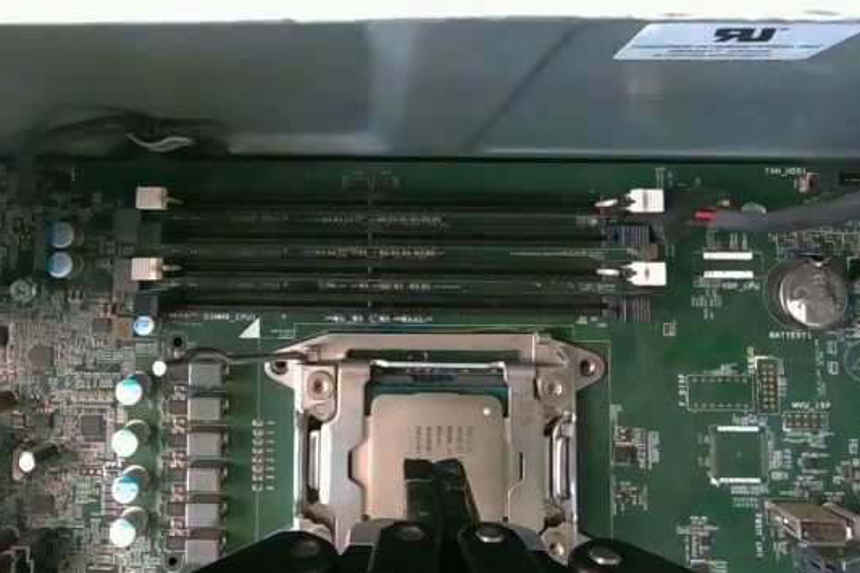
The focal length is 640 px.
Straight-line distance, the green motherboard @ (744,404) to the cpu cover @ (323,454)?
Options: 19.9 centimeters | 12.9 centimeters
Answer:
12.9 centimeters
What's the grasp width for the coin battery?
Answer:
2.2 centimeters
